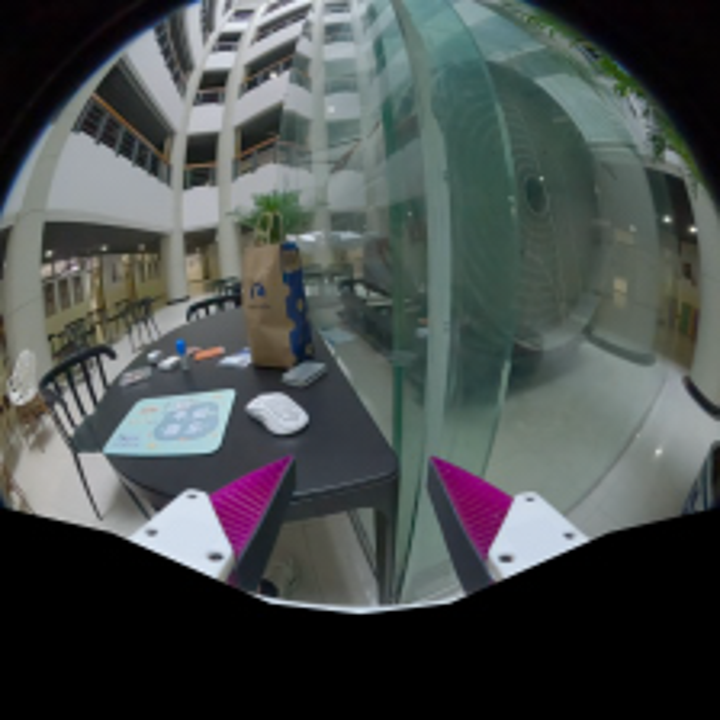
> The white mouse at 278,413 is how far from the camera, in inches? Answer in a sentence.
The camera sees the white mouse at 278,413 at a depth of 16.9 in.
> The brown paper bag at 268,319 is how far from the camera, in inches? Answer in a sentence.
The camera sees the brown paper bag at 268,319 at a depth of 24.2 in.
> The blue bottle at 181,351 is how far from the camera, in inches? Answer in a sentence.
The camera sees the blue bottle at 181,351 at a depth of 26.2 in.
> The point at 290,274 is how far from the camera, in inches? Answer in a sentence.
The camera sees the point at 290,274 at a depth of 23.0 in.
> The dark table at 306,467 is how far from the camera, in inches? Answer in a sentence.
The camera sees the dark table at 306,467 at a depth of 13.4 in.
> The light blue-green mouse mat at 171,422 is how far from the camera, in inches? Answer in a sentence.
The camera sees the light blue-green mouse mat at 171,422 at a depth of 16.7 in.
